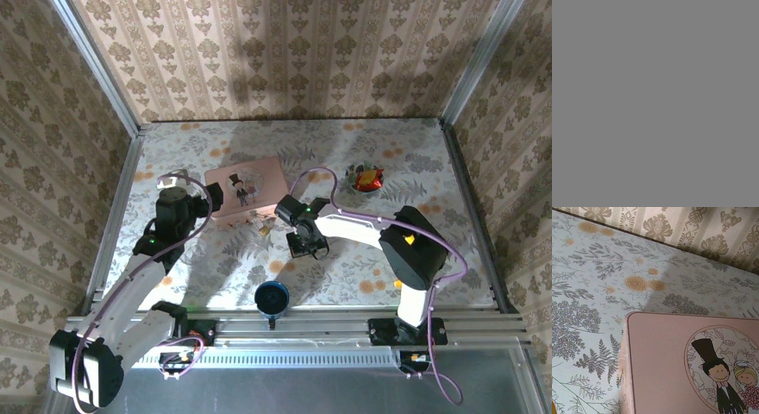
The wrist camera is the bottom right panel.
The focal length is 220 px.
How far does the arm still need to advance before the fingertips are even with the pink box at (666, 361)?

Counting only the direction the gripper points, the pink box at (666, 361) is ahead of the jaw tips by 12.7 cm.

